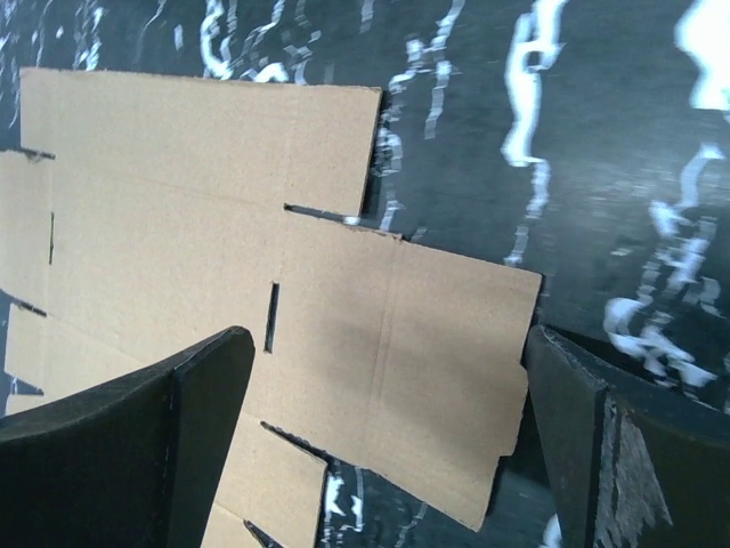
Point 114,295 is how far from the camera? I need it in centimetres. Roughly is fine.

27 centimetres

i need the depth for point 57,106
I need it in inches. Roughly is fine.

12 inches

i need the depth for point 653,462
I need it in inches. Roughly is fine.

3 inches

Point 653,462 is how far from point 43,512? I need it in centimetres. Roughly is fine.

9 centimetres

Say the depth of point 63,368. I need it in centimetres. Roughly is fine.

30 centimetres

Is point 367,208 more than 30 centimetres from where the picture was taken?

no

